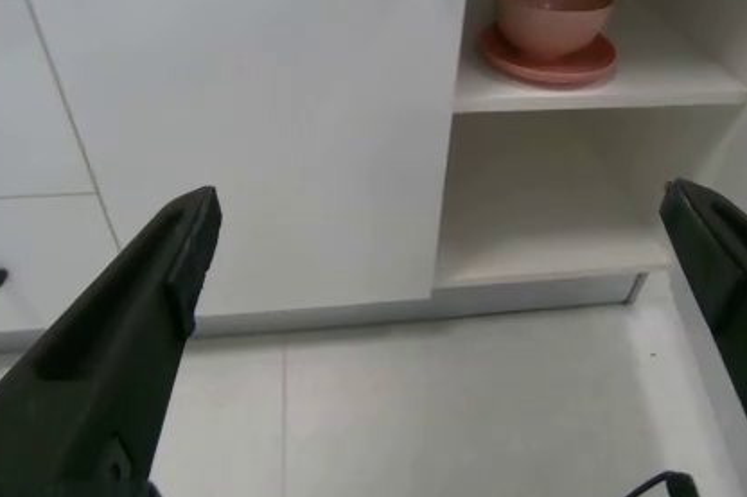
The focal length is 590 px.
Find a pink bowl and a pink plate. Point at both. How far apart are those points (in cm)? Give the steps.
Pink bowl: pixel (543, 22), depth ≈ 66.5 cm
Pink plate: pixel (588, 67), depth ≈ 69.1 cm
Difference in the image plane ≈ 7.3 cm
Depth difference = 69.1 - 66.5 = 2.6 cm
Distance = √(difference in the image plane² + depth difference²) = √(7.3² + 2.6²) = 7.7 cm
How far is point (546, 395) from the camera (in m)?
0.838
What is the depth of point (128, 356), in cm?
8.5
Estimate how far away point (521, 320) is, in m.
0.924
